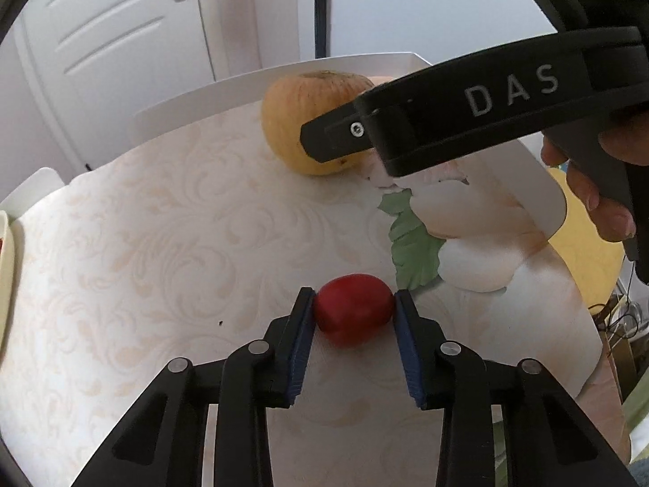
**In this picture, how far from the camera is the small red fruit? (Unit: inches) Round it. Return JSON.**
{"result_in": 4}

**narrower than 2.3in, the small red fruit? Return JSON.**
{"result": true}

